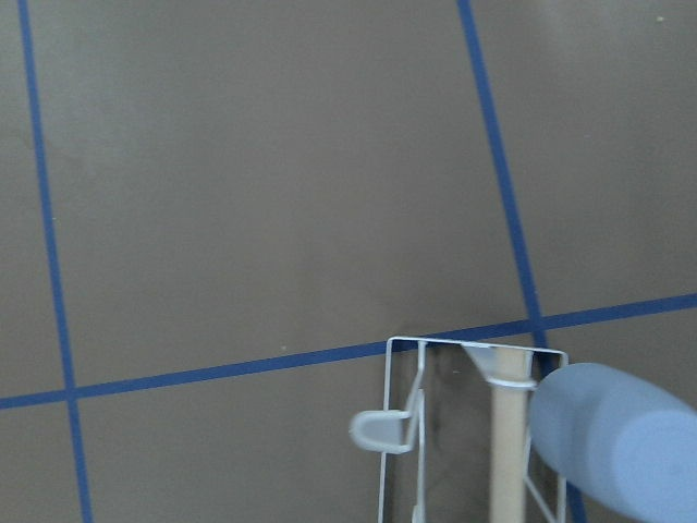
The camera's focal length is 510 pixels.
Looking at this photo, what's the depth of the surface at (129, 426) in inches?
17.4 in
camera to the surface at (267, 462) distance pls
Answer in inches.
16.5 in
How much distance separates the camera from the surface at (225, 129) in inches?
17.3 in
